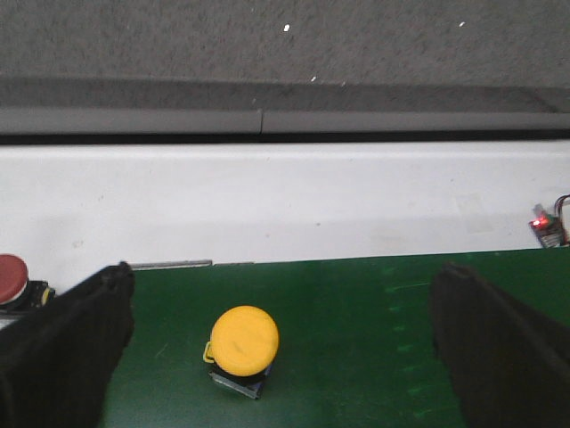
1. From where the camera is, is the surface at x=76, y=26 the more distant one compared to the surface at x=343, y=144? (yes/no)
no
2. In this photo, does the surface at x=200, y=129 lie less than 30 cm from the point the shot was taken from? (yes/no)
no
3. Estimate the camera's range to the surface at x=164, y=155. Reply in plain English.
About 47.8 cm from the camera.
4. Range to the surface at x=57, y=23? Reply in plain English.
Roughly 43.5 cm from the viewpoint.
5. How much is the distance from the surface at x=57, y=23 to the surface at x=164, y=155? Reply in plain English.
That's roughly 16.2 cm.
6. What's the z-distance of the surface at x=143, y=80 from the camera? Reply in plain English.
It's 40.9 cm away.
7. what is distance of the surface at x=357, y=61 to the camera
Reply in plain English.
Depth: 45.0 cm.
